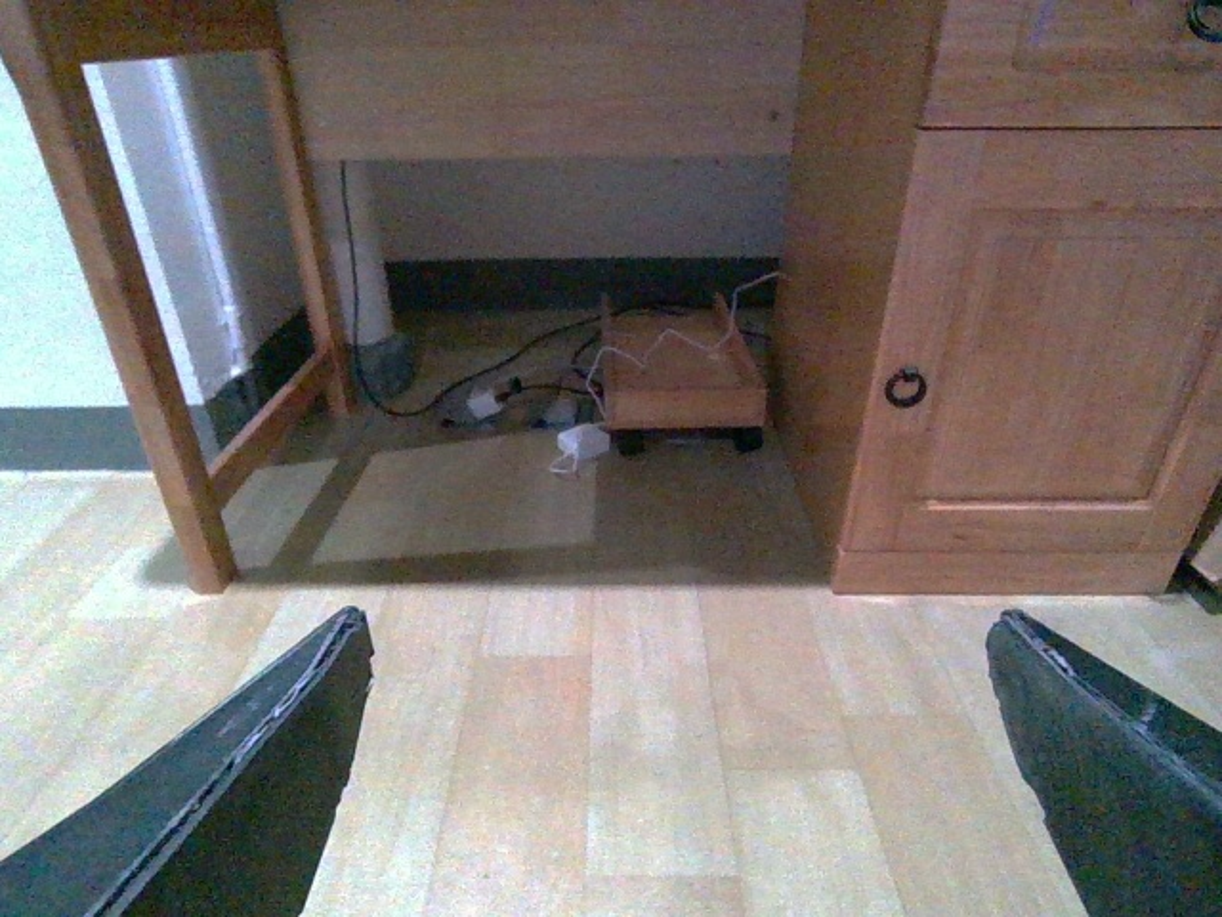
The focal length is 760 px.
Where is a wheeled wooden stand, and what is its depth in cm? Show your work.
Pixel: (715, 396)
Edges: (603, 375), (758, 373)
Span in the image = sqrt((758 - 603)**2 + (375 - 373)**2) = 155 px
Actual span ~ 25.8 cm
Depth = focal length * actual span / span in the image = 760 * 25.8 / 155 = 126.5 cm
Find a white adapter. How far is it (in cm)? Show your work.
Pixel: (583, 444)
Edges: (561, 450), (608, 434)
Span in the image = sqrt((608 - 561)**2 + (450 - 434)**2) = 50 px
Actual span ~ 8.0 cm
Depth = focal length * actual span / span in the image = 760 * 8.0 / 50 = 121.6 cm
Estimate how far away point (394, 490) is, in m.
1.125
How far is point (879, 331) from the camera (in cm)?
77.3
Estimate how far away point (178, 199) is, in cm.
99.2
